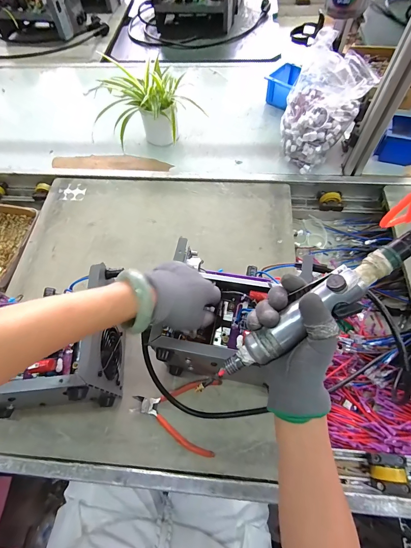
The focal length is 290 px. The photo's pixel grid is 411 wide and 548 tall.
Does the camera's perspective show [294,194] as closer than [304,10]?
Yes

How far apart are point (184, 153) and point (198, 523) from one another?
2.585 feet

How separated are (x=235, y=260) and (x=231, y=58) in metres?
0.815

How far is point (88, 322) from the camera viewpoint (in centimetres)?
28.0

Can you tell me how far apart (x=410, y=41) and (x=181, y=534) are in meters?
0.842

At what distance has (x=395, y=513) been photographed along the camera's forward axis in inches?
15.36

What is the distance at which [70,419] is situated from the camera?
0.482m

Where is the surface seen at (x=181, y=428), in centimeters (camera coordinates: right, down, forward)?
(-3.8, 24.8, 45.8)

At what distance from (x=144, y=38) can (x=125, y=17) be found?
0.646 feet

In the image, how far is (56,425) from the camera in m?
0.476

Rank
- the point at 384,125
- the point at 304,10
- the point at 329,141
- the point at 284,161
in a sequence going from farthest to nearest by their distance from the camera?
the point at 304,10, the point at 284,161, the point at 329,141, the point at 384,125

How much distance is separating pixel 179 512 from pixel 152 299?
446 millimetres

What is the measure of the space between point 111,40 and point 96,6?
318mm

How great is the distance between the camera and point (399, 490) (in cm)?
42.3

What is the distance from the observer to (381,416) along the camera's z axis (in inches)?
19.73

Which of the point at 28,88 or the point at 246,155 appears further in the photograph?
the point at 28,88

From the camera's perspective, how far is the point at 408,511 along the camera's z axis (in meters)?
0.390

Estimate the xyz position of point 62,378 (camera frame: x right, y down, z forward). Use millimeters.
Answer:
(-183, 134, 365)

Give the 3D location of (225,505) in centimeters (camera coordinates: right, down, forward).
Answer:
(3.4, 39.8, 49.2)

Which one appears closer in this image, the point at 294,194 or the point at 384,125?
the point at 384,125

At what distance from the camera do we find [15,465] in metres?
0.443

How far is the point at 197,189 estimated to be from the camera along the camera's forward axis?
0.692m

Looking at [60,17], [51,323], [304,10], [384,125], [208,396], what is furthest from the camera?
[304,10]
